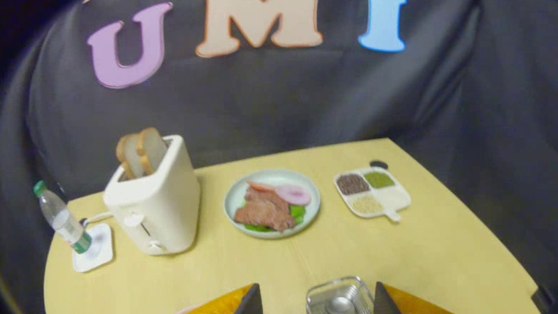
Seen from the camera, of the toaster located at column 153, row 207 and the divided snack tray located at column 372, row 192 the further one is the divided snack tray.
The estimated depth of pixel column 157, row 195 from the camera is 310 mm.
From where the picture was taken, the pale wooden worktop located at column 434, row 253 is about 331 mm away.
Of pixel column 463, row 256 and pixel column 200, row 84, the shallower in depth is pixel column 463, row 256.
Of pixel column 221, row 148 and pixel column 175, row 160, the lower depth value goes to pixel column 175, row 160.
